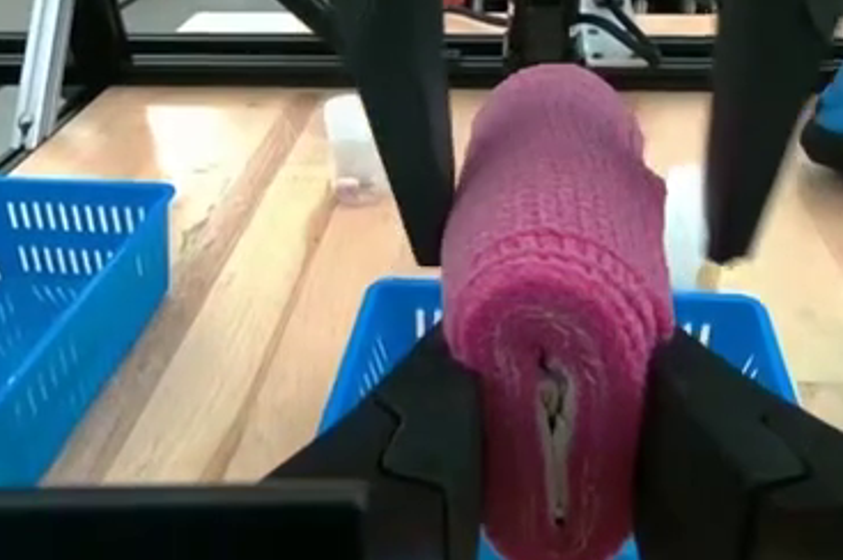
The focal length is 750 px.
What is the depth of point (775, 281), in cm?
38.2
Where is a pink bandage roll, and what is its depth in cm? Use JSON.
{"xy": [554, 283], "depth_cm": 8.1}
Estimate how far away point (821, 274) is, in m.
0.384
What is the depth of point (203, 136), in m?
0.532
